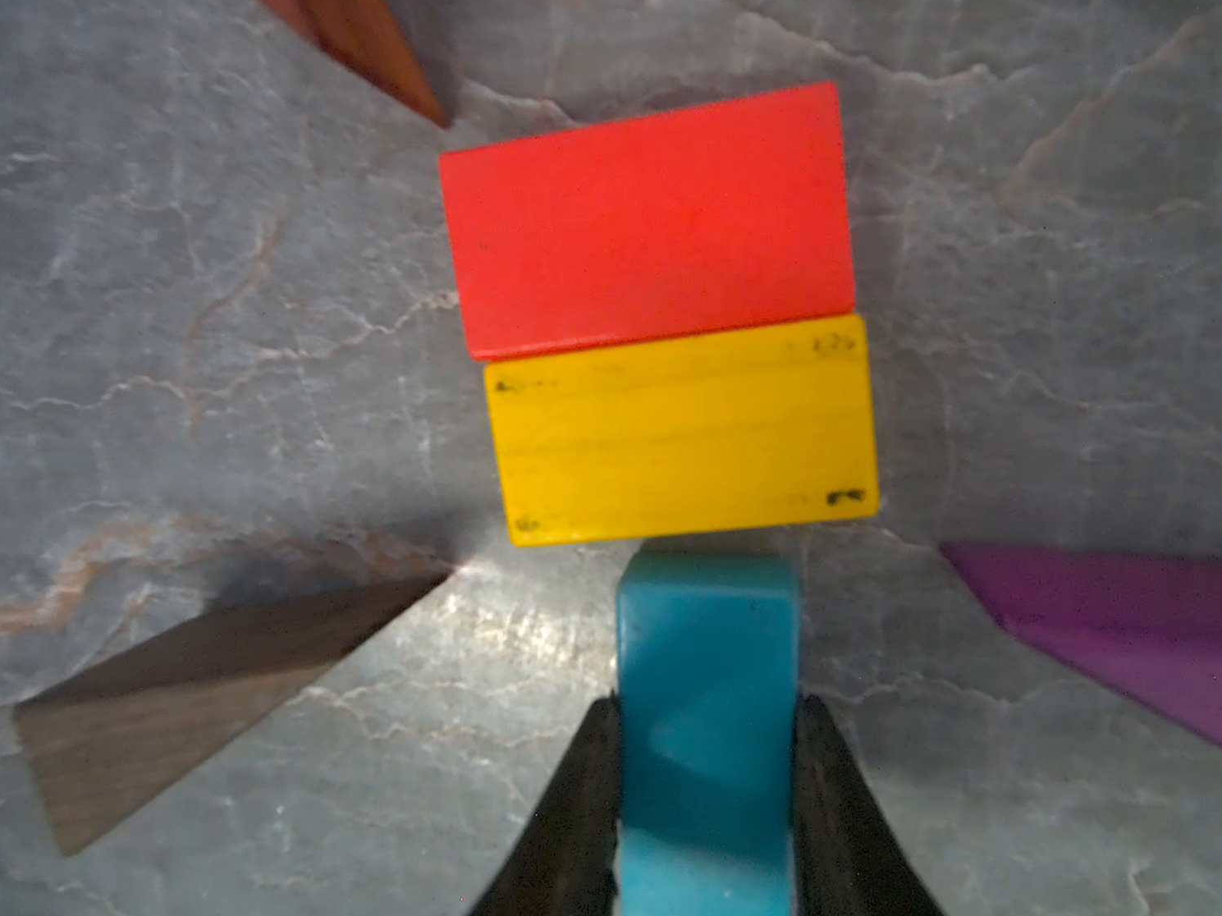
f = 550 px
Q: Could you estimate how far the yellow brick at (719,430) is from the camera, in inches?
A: Around 3.2in.
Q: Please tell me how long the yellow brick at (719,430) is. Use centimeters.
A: Best guess, 5.7cm.
